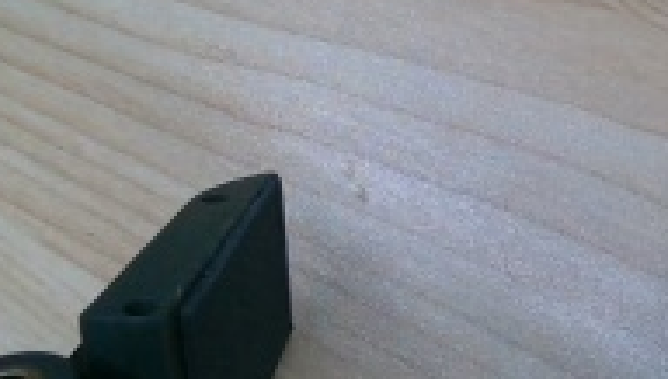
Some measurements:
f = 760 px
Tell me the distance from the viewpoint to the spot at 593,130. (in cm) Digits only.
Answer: 11.6
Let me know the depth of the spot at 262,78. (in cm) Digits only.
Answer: 13.0
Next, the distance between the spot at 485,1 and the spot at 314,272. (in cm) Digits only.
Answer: 5.8
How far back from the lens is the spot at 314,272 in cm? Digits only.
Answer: 11.2
